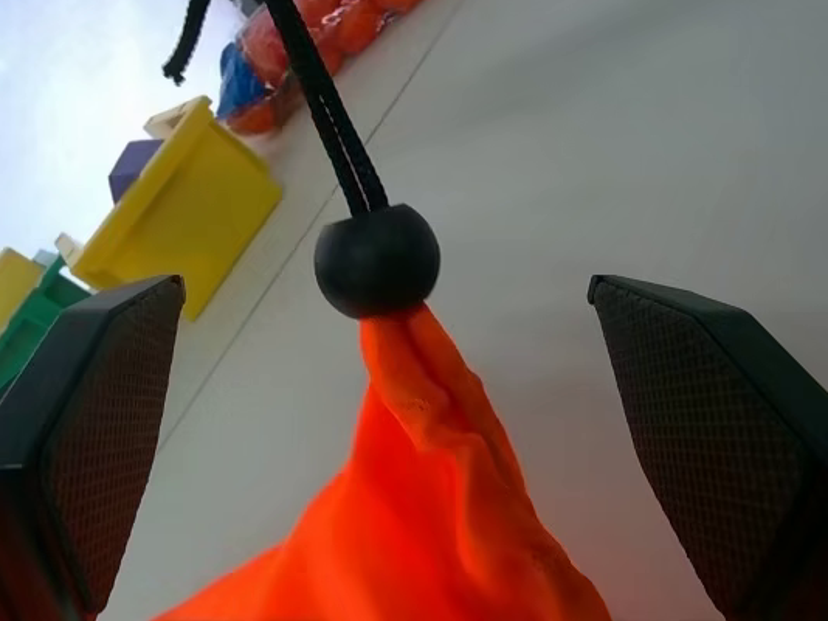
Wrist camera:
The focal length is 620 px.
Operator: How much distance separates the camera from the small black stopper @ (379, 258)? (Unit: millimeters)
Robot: 95 millimeters.
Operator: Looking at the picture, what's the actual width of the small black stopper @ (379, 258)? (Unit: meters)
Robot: 0.020 meters.
